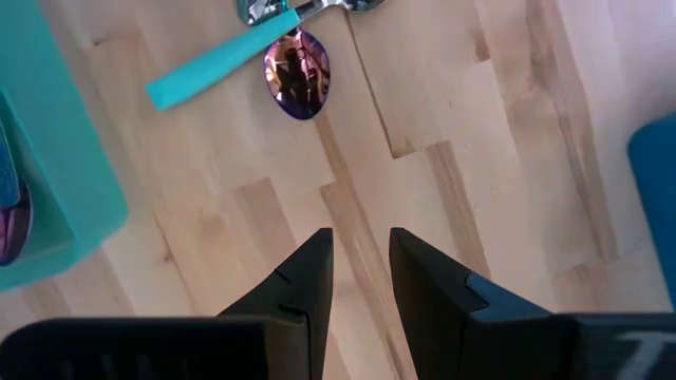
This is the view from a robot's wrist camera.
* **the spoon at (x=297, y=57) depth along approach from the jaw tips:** 0.13 m
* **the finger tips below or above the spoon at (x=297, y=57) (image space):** below
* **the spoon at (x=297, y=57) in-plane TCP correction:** 0.04 m to the left / 0.06 m up
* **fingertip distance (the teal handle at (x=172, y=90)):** 0.18 m
